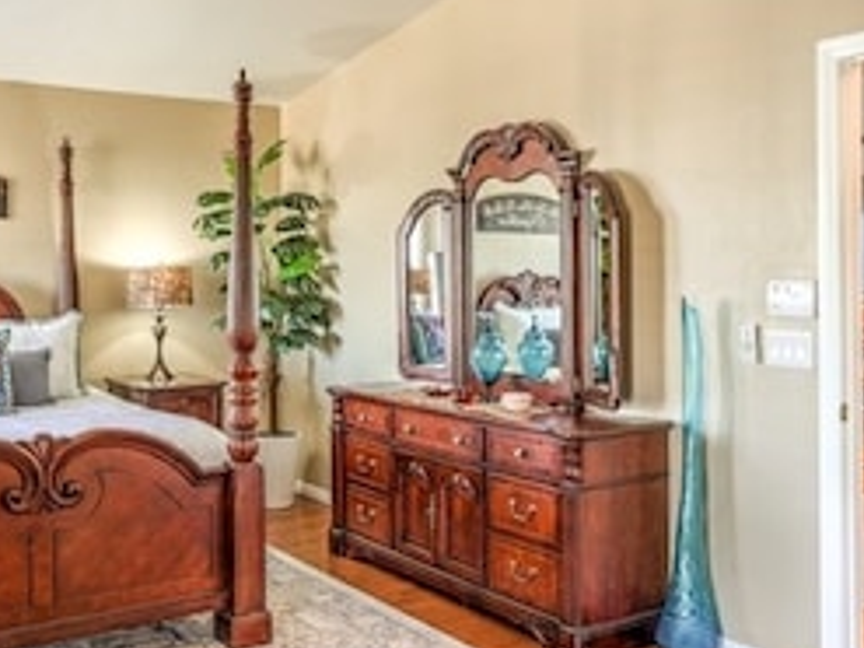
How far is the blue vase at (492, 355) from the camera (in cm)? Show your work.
Endpoints: (490, 311), (490, 390)
Actual size ≈ 35.5 cm
Apparent size = 390 − 311 = 79 px
Focal length ≈ 1050 px
Distance from the camera = focal length × actual size ÷ apparent size = 1050 × 35.5 ÷ 79 = 471.8 cm
